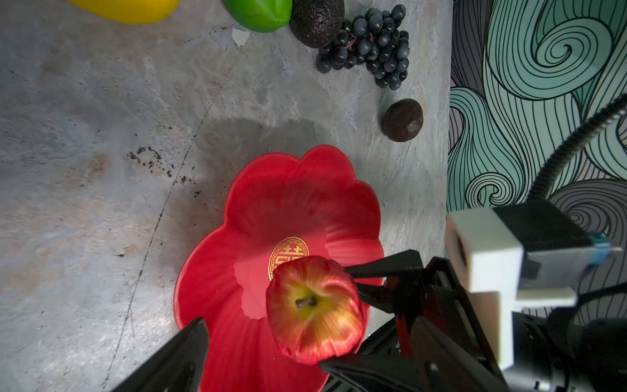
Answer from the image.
If the arm drove the camera straight at either of the dark fruit at (x=401, y=124) or the dark avocado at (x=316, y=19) at the same speed, which would leave less time to stop before impact?
the dark avocado
Suppose a sound pulse were emitted from the camera. Which would it hit later, the dark avocado or the dark fruit at (x=401, y=124)?
the dark fruit
